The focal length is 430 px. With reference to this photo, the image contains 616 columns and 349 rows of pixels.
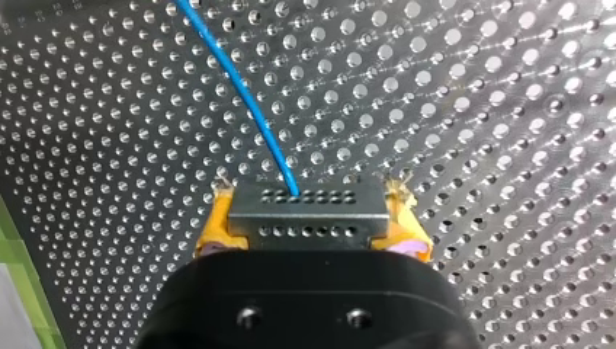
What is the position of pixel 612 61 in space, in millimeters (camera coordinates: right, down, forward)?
(163, -63, 232)

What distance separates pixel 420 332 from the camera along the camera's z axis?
7.3 cm

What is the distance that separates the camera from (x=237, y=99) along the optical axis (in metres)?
0.314

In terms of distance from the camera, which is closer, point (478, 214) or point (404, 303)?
point (404, 303)

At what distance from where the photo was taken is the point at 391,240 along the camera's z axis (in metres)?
0.124

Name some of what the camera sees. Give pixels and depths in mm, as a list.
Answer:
- connector [308,214]: 124 mm

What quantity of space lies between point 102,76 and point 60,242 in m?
0.186

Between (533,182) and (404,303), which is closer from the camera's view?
(404,303)

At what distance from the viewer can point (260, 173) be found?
0.328m

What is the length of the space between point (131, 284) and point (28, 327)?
19.1cm

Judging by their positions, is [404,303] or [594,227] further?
[594,227]

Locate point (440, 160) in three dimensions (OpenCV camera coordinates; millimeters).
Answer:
(86, -12, 280)

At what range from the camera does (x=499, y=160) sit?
0.884ft

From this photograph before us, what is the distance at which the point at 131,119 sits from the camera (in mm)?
348

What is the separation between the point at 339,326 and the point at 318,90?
0.232 m

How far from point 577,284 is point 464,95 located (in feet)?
0.472

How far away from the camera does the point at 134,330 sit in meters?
0.441

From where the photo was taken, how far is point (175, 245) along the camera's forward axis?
382mm
